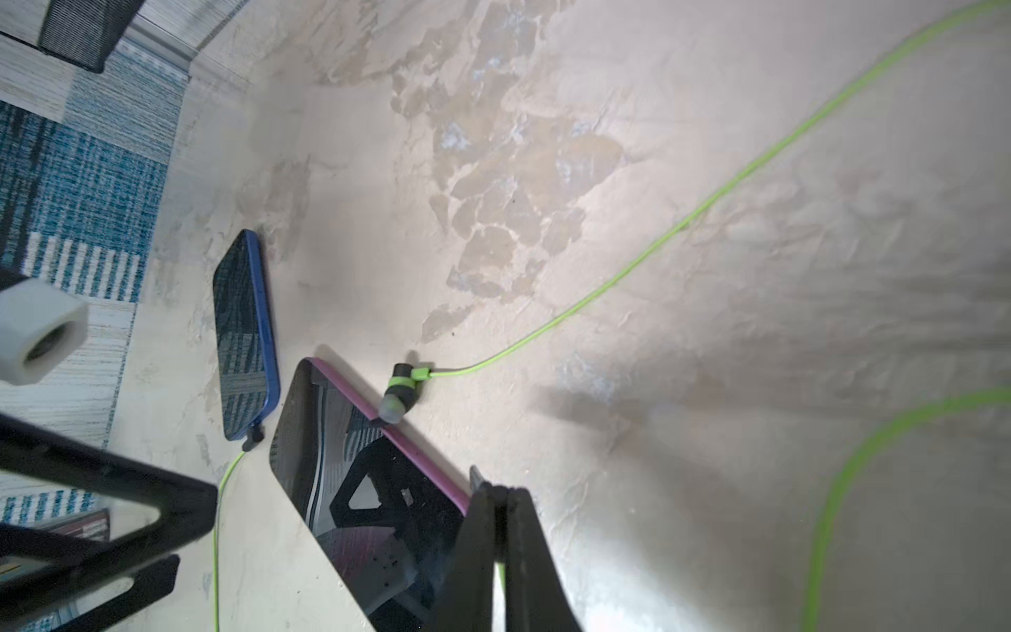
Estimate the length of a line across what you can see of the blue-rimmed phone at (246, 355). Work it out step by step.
True size: about 16.1 cm
Edge pixels: (237, 236), (254, 444)
Apparent size = sqrt((254 - 237)^2 + (444 - 236)^2) = 209 px
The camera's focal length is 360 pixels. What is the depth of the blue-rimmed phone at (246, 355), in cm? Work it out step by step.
Depth = focal length * true size / apparent size = 360 * 16.1 / 209 = 27.7 cm
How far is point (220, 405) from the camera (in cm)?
30.0
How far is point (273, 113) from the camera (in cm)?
32.4
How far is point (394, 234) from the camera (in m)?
0.202
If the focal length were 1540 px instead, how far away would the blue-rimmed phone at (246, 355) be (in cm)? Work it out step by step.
Depth = focal length * true size / apparent size = 1540 * 16.1 / 209 = 118.6 cm
